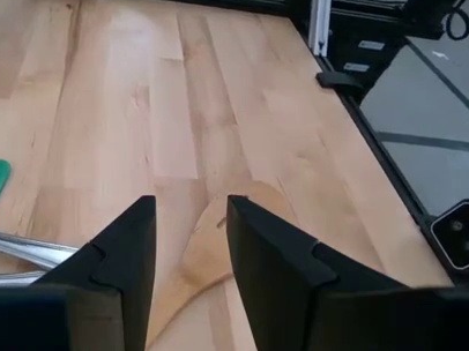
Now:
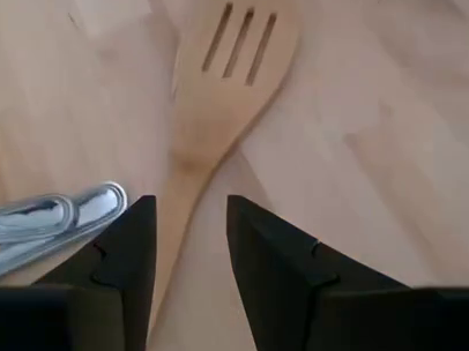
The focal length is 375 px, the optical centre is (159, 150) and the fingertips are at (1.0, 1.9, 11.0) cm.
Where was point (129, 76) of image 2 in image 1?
[170, 208]
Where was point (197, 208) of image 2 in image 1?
[183, 308]
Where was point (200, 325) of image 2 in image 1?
out of view
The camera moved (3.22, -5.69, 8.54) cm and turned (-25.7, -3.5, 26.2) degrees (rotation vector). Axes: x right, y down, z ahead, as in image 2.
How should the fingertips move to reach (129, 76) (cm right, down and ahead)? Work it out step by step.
Same point in image 1: (170, 208)
Lens distortion: small
Without the rotation = (170, 208) rotated by (25.7, 3.5, -26.2) degrees = (179, 25)
Shift in y = 25 − 76 = -51 px
Pixels from centre = 25 − 150 = -125 px
Depth = (focal length × move down − pixels from centre × move ahead) ÷ shift = (375 × (-5.69) − (-125) × 8.54) ÷ (-51) = (-2133.75 − (-1067.5)) ÷ (-51) = -1066.25 ÷ (-51) = 20.9 cm
Right of the camera = (x − centre x) × depth ÷ focal length = (129 − 159) × 20.9 ÷ 375 = -1.7 cm
Down from the camera = (y − centre y) × depth ÷ focal length = (76 − 150) × 20.9 ÷ 375 = -4.1 cm
Offset = (right, down, depth) − fingertips = (-1.7, -4.1, 20.9) − (1.0, 1.9, 11.0) = (-2.7, -6.0, 9.9) cm
Between the fingers? no
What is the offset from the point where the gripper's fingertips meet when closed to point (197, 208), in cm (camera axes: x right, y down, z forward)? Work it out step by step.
Same point in image 1: (183, 308)
Lens distortion: small
Without the rotation = (183, 308) rotated by (25.7, 3.5, -26.2) degrees = (230, 107)
Shift in y = 107 − 208 = -101 px
Pixels from centre = 107 − 150 = -43 px
Depth = (focal length × move down − pixels from centre × move ahead) ÷ shift = (375 × (-5.69) − (-43) × 8.54) ÷ (-101) = (-2133.75 − (-367.22)) ÷ (-101) = -1766.53 ÷ (-101) = 17.5 cm
Right of the camera = (x − centre x) × depth ÷ focal length = (197 − 159) × 17.5 ÷ 375 = 1.8 cm
Down from the camera = (y − centre y) × depth ÷ focal length = (208 − 150) × 17.5 ÷ 375 = 2.7 cm
Offset = (right, down, depth) − fingertips = (1.8, 2.7, 17.5) − (1.0, 1.9, 11.0) = (0.8, 0.8, 6.5) cm
Between the fingers? no
